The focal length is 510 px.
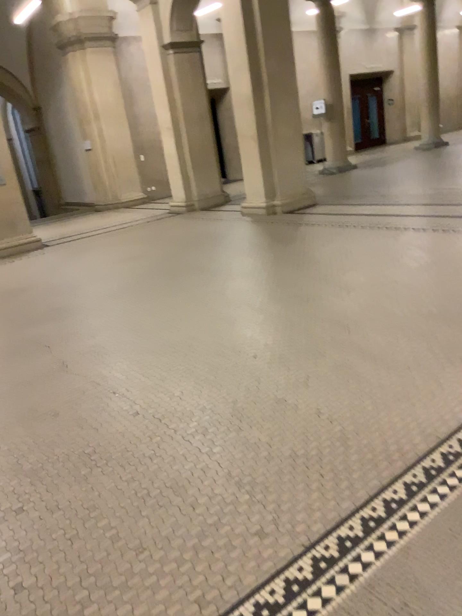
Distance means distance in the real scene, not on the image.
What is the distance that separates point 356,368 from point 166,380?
115cm

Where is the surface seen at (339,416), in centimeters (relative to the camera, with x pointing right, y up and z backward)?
(53, -56, -247)

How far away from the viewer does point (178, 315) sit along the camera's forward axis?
427 cm

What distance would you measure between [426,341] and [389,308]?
65 cm

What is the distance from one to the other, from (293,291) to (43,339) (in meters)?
2.15

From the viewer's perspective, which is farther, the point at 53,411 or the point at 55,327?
the point at 55,327

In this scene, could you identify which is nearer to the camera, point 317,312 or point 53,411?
point 53,411

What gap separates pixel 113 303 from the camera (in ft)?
16.0

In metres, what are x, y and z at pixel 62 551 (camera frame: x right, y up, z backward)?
(-0.63, -0.94, -1.91)

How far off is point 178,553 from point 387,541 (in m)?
0.73

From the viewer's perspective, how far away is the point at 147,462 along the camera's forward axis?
2361mm

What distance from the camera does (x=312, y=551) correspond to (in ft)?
5.65

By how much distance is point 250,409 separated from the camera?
2672 millimetres

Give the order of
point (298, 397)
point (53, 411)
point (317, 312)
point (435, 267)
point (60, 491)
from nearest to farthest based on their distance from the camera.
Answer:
point (60, 491)
point (298, 397)
point (53, 411)
point (317, 312)
point (435, 267)

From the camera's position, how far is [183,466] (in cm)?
229

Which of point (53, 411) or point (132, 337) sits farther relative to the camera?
point (132, 337)

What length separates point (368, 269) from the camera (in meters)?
4.67

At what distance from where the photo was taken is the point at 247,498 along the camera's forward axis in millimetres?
2023

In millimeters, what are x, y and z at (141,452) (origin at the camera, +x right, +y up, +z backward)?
(-421, -724, -2441)

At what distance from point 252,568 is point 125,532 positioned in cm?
54

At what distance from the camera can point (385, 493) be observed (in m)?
1.93

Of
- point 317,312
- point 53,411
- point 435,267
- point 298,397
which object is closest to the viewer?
point 298,397

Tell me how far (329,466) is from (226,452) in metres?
0.48
